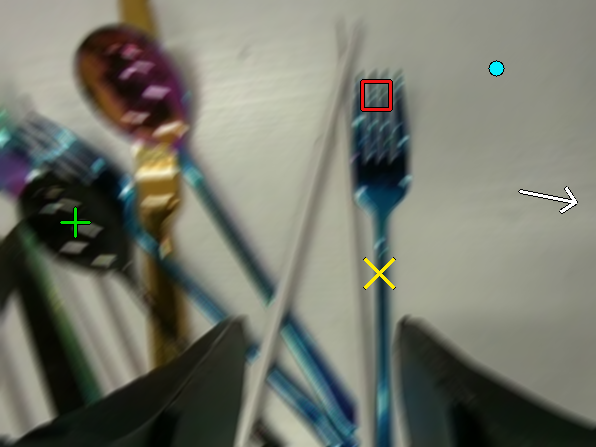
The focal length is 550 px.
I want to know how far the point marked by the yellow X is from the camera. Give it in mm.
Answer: 244
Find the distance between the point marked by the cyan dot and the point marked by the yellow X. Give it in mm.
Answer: 100
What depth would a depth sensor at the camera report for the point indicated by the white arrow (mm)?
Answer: 229
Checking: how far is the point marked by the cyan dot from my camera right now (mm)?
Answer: 232
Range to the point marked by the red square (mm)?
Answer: 241
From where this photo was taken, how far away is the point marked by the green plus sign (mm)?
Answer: 249
